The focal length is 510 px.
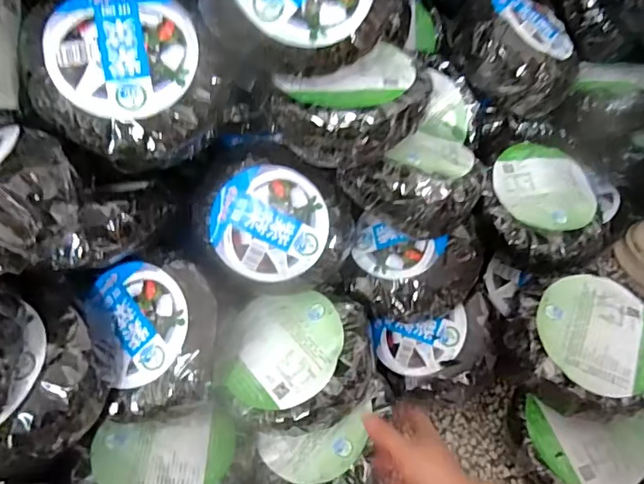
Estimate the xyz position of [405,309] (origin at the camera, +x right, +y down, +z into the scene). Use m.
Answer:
(0.110, 0.086, 0.656)

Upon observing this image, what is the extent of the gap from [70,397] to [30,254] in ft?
0.494

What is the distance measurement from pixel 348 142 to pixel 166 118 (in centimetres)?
17.5

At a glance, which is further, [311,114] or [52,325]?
[52,325]

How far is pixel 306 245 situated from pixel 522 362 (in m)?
0.303

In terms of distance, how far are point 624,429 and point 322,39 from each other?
594 millimetres

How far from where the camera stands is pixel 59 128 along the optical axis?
48.2 centimetres

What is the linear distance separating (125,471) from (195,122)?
371mm

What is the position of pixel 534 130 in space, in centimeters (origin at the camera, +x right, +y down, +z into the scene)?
(34.6, -18.1, 78.9)

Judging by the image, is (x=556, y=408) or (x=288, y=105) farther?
(x=556, y=408)

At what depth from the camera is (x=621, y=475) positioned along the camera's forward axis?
1.997 ft

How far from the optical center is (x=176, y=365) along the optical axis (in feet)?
1.859

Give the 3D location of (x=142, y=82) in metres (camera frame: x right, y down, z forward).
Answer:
(-0.166, -0.150, 0.474)

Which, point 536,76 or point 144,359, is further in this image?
point 536,76

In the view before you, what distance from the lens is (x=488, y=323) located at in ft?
2.255

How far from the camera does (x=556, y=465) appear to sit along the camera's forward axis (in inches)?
24.35

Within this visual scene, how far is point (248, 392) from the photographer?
1.977ft

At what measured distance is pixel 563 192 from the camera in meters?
0.718

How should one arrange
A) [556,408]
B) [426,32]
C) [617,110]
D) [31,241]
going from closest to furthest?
1. [31,241]
2. [556,408]
3. [617,110]
4. [426,32]

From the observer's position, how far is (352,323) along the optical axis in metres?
0.635

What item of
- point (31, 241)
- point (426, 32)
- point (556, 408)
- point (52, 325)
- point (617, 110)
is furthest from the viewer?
point (426, 32)

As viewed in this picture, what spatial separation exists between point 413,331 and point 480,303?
0.329ft

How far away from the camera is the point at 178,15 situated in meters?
0.485
